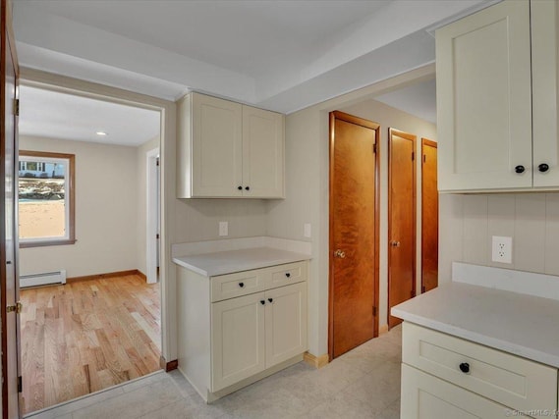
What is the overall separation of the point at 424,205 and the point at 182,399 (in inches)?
122

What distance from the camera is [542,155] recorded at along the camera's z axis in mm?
1125

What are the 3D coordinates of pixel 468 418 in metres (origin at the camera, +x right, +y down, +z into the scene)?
(0.70, 0.77, 1.09)

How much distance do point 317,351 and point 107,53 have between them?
262 cm

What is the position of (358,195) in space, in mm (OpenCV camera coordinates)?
(728, -128, 2725)

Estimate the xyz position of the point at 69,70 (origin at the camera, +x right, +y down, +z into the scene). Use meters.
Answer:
(-1.32, -0.88, 1.83)

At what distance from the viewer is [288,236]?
270 cm

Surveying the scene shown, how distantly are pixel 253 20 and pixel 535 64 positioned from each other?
1368 mm

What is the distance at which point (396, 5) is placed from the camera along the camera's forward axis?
1.48 m

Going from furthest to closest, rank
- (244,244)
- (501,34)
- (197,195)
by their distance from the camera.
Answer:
(244,244) > (197,195) > (501,34)

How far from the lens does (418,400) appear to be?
4.01ft

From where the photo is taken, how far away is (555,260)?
131cm

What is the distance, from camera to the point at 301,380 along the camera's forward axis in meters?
2.24

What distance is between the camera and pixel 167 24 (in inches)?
67.9

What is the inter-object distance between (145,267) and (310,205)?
12.1 feet

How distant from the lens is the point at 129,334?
306cm

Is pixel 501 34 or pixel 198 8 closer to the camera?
pixel 501 34

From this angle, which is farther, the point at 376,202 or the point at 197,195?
the point at 376,202

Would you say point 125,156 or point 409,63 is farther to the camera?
point 125,156

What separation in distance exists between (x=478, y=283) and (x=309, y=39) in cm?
171

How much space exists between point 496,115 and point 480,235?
624mm

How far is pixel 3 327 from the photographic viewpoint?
936 mm

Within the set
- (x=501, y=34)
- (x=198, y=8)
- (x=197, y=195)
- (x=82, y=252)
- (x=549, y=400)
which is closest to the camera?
(x=549, y=400)
